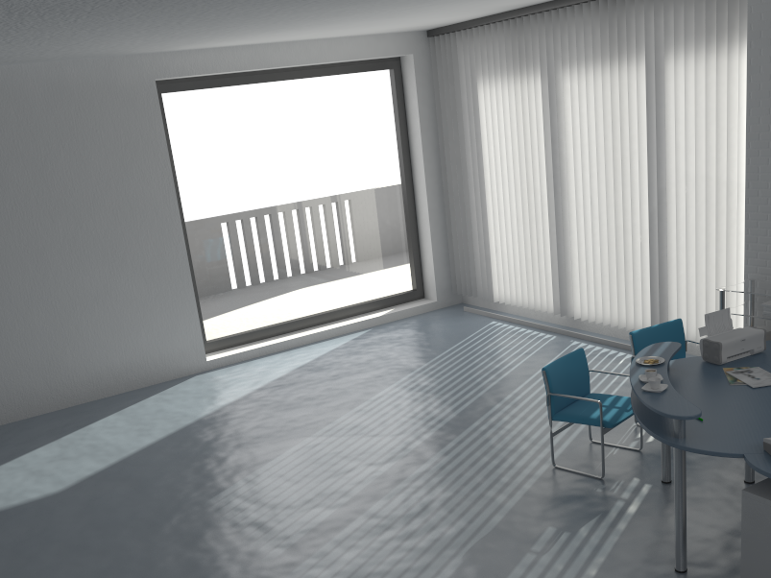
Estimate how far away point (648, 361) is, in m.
4.891
